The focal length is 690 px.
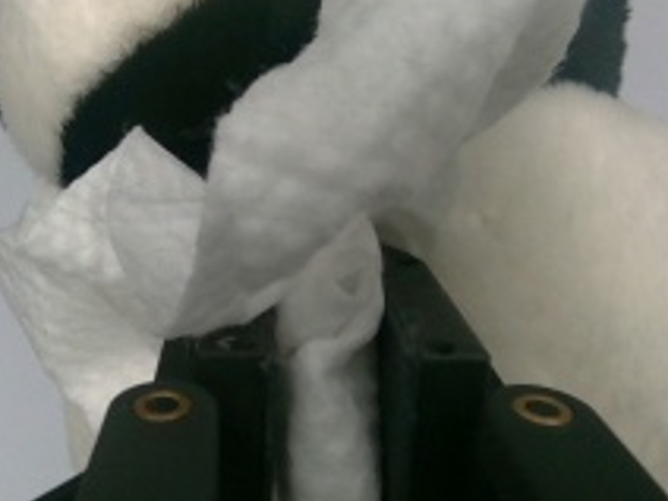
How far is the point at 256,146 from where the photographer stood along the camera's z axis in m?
0.069

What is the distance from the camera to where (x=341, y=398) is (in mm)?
83

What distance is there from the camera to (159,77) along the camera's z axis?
4.69 inches

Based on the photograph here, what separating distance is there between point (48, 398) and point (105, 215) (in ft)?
0.417

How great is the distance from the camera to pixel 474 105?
2.94 inches

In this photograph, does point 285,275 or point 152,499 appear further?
point 285,275

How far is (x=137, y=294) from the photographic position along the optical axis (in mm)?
87

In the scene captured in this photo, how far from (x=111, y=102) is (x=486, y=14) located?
76 mm

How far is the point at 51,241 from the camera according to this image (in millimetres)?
91

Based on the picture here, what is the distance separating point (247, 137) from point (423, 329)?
0.031 m

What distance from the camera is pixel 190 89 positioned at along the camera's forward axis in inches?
4.76

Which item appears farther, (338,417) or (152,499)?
(338,417)

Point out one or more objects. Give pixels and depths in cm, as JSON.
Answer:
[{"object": "wipe", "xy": [316, 259], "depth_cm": 8.3}]

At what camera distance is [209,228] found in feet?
0.240

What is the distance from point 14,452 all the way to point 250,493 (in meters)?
0.138

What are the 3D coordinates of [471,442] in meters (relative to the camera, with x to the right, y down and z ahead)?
(0.015, 0.021, 0.077)

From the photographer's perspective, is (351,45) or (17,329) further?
(17,329)

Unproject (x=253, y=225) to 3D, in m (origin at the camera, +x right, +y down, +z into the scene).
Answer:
(-0.009, -0.003, 0.073)
